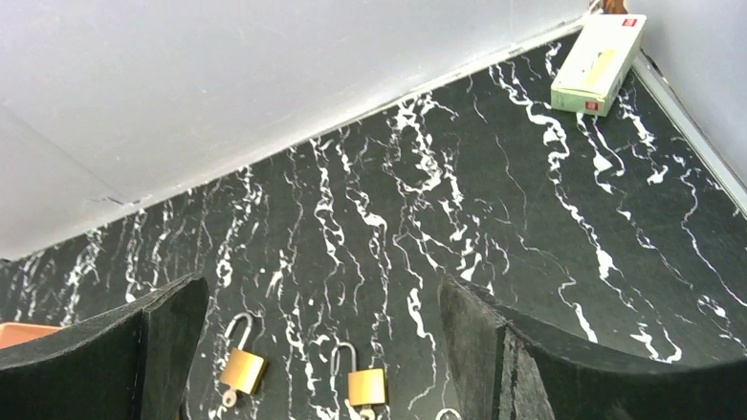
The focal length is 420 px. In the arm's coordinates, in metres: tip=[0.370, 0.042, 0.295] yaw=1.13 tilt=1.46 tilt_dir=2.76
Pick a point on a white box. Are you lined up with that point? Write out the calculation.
White box: at (599, 63)
Spot straight below the gripper: (469, 409)
Error right in the image: about 0.198 m
Error up in the image: about 0.316 m
Image right, in the arm's axes = (cos(yaw), sin(yaw)) = (cos(1.13), sin(1.13)) = (0.427, 0.904)
Image up, in the arm's axes = (-sin(yaw), cos(yaw)) = (-0.904, 0.427)
Move = error right * image right + error up * image up = 0.198 * (0.427, 0.904) + 0.316 * (-0.904, 0.427) = (-0.201, 0.314) m
Target = tip + move = (0.370, 0.042) + (-0.201, 0.314) = (0.169, 0.356) m
Length of the move = sqrt((-0.201)^2 + 0.314^2) = 0.373 m
Lined up (within 0.02 m)? 0.373 >= 0.02, so no
